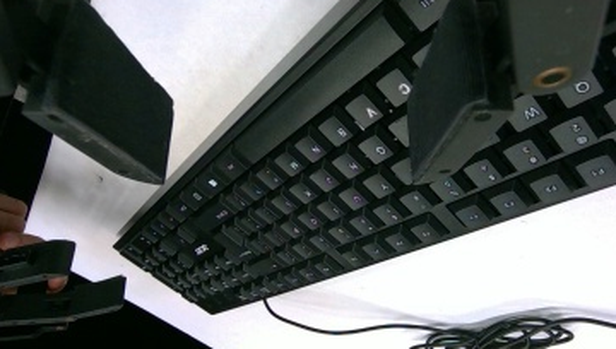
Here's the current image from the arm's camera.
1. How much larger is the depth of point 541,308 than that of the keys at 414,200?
Approximately 64mm.
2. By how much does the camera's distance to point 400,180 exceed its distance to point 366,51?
Approximately 36mm.
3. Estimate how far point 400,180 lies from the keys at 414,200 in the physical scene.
Approximately 14mm.
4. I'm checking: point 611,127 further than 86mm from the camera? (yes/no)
Yes.
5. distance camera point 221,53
Approximately 196mm.
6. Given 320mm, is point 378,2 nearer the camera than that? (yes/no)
Yes.
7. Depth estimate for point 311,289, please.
Approximately 335mm.
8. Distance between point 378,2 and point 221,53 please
Approximately 91mm.
